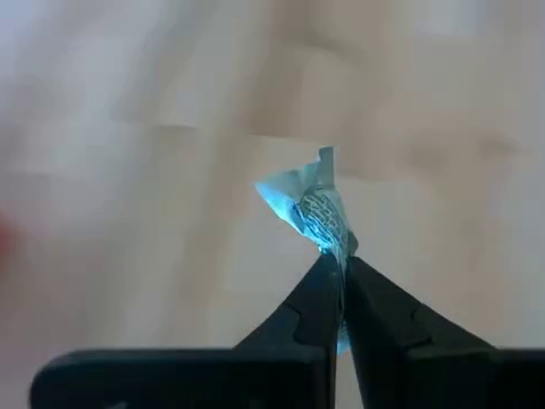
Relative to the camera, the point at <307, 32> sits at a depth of 23.7 centimetres.
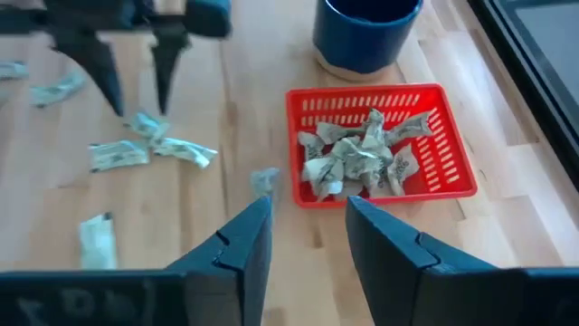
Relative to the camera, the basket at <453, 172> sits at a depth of 26.2 centimetres.
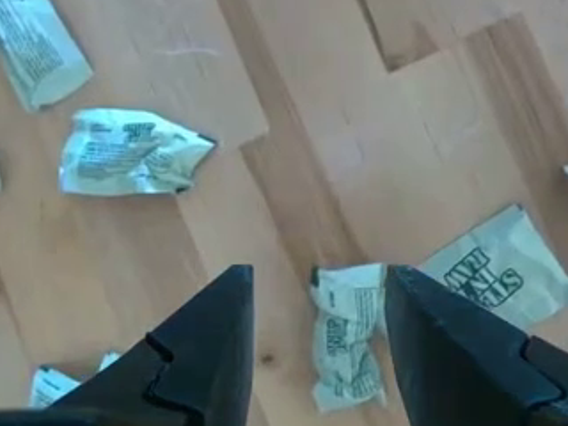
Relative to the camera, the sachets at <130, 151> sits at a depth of 20.5 centimetres.
